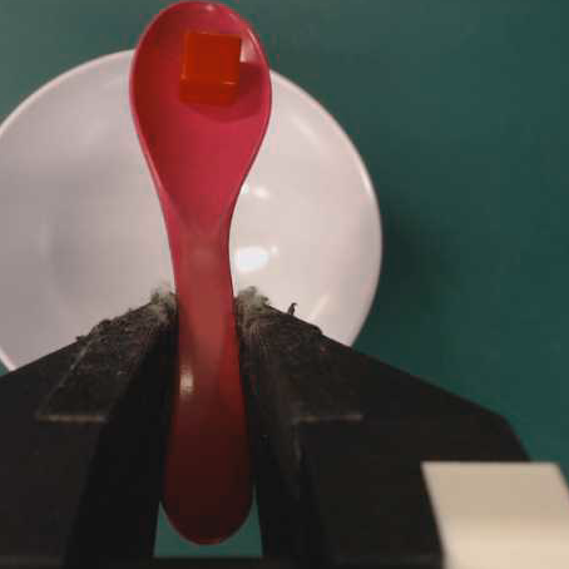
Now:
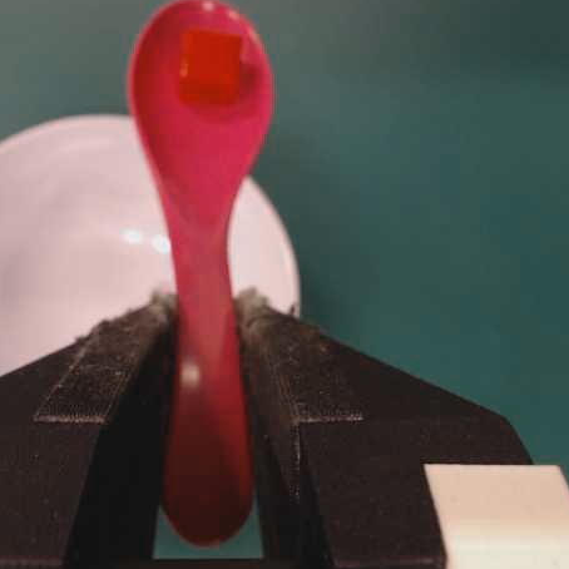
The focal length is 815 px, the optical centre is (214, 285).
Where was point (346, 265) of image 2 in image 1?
[429, 193]
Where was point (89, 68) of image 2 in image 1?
[128, 1]
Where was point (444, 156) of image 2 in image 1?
[531, 61]
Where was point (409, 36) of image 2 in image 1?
out of view
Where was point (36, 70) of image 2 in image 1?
[71, 10]
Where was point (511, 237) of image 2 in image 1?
out of view
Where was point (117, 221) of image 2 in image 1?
hidden
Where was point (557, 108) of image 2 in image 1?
out of view
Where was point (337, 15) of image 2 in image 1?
out of view
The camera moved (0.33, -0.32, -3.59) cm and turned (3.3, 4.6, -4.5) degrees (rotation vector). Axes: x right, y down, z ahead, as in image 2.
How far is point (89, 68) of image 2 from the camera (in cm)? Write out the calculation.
Same point in image 1: (128, 1)
Lens distortion: small
Corrected for the turn = (128, 1) rotated by (-3.3, -4.6, 4.5) degrees = (84, 42)
Shift in y = 42 - 68 = -26 px
Pixels from centre = 42 - 285 = -243 px
Depth = (focal length × move down - pixels from centre × move ahead) / shift = (815 × (-0.32) - (-243) × (-3.59)) / (-26) = (-260.8 - 872.37) / (-26) = -1133.17 / (-26) = 43.6 cm
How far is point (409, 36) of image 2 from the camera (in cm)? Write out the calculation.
Same point in image 1: out of view, so can't triangulate
Depth by eye ≈ 48.7 cm
